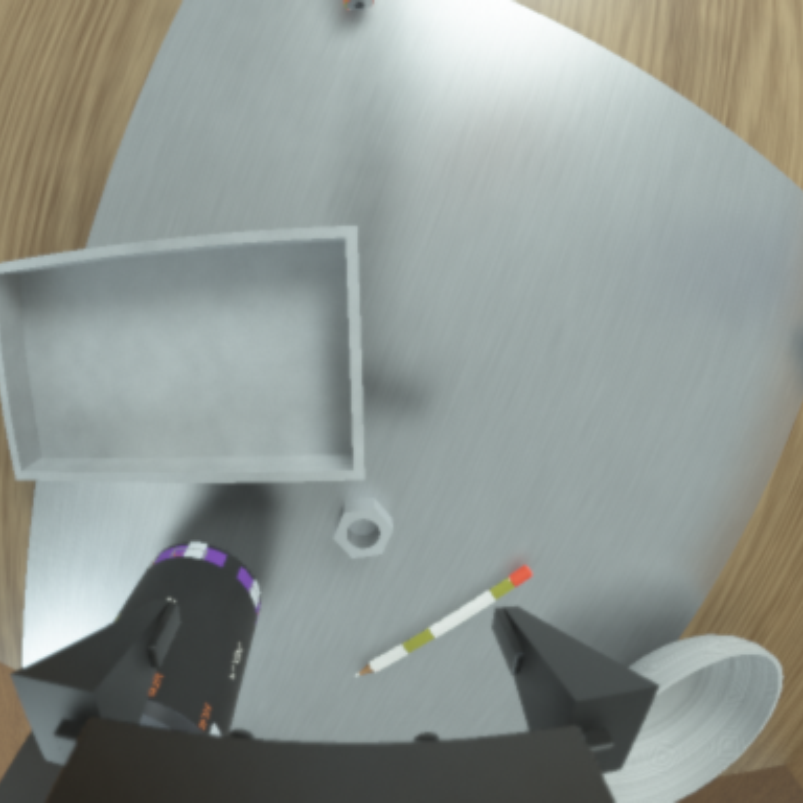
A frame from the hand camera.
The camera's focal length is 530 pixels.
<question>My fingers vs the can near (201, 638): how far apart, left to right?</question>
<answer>left 55 mm</answer>
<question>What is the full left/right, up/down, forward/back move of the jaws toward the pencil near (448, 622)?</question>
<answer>right 61 mm, down 84 mm, forward 113 mm</answer>
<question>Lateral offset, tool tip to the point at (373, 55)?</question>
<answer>right 16 mm</answer>
